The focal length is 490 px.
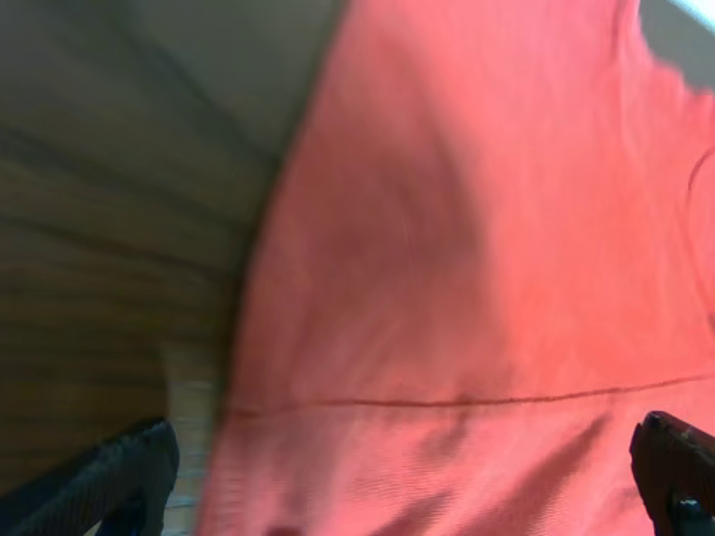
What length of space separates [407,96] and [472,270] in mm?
56

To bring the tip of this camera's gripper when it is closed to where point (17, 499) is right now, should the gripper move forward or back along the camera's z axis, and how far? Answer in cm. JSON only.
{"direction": "back", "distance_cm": 2.9}

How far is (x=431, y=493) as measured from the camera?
13.7cm

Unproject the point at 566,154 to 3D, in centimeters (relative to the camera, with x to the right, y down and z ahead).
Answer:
(7.7, -4.2, 17.1)

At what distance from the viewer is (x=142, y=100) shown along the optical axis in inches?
4.40

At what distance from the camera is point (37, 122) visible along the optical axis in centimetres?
10.3

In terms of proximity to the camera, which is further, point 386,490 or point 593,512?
point 593,512

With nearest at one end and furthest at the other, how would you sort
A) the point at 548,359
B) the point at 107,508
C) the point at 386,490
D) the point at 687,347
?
1. the point at 107,508
2. the point at 386,490
3. the point at 548,359
4. the point at 687,347

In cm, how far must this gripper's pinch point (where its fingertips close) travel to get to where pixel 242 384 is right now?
4.2

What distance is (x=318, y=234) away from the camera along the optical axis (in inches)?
5.02

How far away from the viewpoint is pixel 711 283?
0.687 feet

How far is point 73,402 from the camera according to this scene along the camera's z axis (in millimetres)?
103

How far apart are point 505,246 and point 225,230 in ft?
0.29

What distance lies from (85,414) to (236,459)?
0.108 ft

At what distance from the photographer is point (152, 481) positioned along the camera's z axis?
9.1 centimetres

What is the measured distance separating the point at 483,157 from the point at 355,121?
1.81 inches

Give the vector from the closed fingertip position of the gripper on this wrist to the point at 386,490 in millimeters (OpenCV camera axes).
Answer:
(-1, 27, 36)

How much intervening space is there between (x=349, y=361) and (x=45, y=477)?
7.1 centimetres

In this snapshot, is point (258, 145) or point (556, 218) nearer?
point (258, 145)

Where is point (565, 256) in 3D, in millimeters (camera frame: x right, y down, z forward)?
(75, -4, 167)

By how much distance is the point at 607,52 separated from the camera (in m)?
0.18

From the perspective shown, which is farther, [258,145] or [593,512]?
[593,512]

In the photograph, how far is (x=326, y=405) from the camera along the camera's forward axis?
4.94 inches

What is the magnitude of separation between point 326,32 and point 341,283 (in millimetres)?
68

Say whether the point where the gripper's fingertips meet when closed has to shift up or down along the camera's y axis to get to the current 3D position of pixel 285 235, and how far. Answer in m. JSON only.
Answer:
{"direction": "up", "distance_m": 0.042}

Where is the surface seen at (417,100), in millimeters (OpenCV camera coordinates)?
(18, -50, 144)

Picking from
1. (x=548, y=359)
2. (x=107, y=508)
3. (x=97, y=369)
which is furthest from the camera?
(x=548, y=359)
